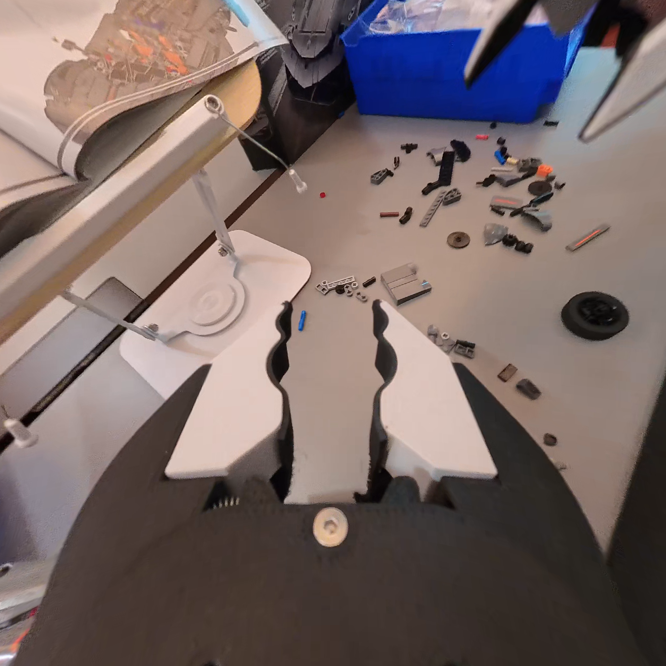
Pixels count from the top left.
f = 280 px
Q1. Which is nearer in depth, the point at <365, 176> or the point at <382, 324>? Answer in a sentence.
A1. That's the point at <382, 324>.

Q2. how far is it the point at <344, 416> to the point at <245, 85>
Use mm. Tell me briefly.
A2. Just about 296 mm.

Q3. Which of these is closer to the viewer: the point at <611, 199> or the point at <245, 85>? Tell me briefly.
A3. Closer: the point at <245, 85>

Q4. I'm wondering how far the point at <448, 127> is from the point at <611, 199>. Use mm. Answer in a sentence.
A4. The distance is about 236 mm.

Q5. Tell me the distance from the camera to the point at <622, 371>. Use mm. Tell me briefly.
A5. Somewhere near 228 mm.

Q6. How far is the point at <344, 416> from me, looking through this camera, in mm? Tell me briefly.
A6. 258 mm, roughly.

